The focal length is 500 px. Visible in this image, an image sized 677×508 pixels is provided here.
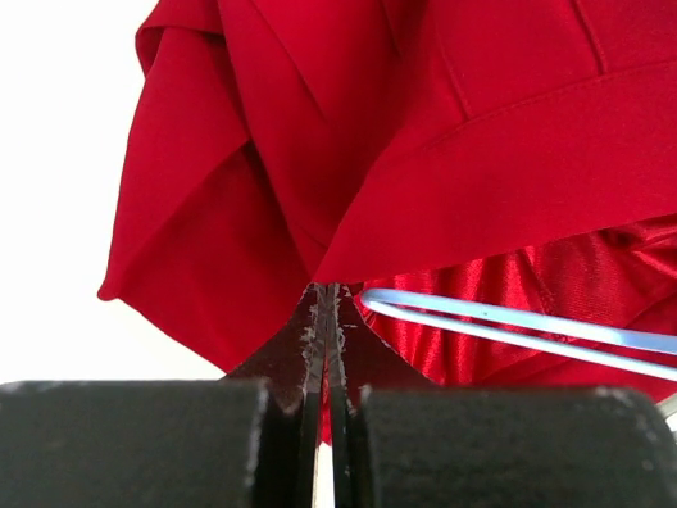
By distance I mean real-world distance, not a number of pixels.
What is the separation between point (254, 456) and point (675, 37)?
167 mm

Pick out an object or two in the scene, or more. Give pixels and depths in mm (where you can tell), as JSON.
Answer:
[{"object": "hanger wire", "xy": [534, 323]}, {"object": "skirt", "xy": [457, 93], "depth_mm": 161}]

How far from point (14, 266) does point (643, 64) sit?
10.50 inches

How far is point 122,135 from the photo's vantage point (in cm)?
23.5

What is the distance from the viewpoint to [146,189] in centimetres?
22.6

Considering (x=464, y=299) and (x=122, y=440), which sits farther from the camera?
(x=464, y=299)

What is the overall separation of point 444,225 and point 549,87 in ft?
0.17

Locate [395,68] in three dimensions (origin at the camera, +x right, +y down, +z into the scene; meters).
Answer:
(0.026, -0.085, 0.228)

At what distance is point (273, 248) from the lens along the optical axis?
9.84 inches

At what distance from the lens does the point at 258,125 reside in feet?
0.71

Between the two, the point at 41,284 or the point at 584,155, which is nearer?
the point at 584,155

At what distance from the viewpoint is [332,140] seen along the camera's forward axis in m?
0.23

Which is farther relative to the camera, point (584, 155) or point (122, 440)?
point (584, 155)

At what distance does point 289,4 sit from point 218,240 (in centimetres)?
11.1

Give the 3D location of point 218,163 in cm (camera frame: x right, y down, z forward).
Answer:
(-5.3, -4.0, 22.0)

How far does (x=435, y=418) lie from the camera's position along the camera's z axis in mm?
34

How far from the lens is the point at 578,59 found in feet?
0.49

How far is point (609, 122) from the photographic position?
145mm
